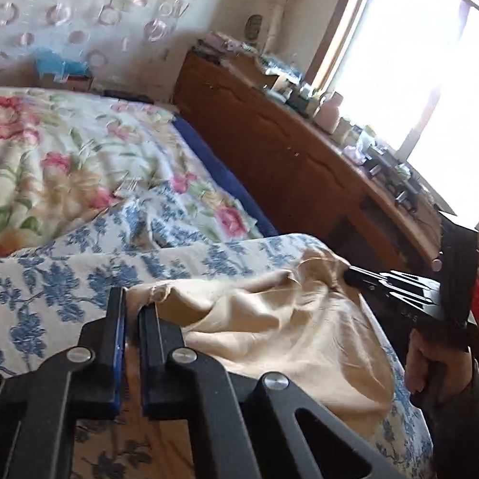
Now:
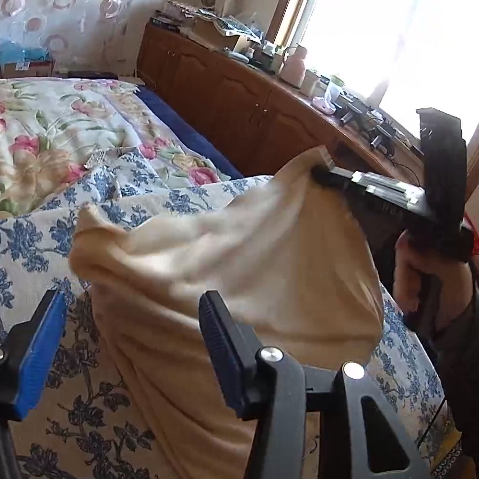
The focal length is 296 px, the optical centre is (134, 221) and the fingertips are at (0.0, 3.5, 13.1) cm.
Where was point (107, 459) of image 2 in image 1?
out of view
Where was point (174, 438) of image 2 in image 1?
out of view
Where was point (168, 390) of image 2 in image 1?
[188, 454]
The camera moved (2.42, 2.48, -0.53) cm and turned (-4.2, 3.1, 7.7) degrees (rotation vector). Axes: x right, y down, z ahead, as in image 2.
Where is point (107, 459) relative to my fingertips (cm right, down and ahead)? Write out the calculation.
In image 1: out of view, so can't triangulate
Depth by eye ≈ 12.2 cm
Right of the camera ≈ -1.5 cm
Down from the camera ≈ 13.0 cm
From the fingertips = (right, down, depth) - fingertips = (-1.5, 13.0, 12.2) - (0.0, 3.5, 13.1) = (-1.5, 9.5, -0.9) cm
Between the fingers? no
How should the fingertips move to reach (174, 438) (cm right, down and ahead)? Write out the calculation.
In image 1: out of view, so can't triangulate
Depth by eye ≈ 13.2 cm
Right of the camera ≈ 2.2 cm
Down from the camera ≈ 12.2 cm
From the fingertips = (right, down, depth) - fingertips = (2.2, 12.2, 13.2) - (0.0, 3.5, 13.1) = (2.2, 8.7, 0.1) cm
Between the fingers? no
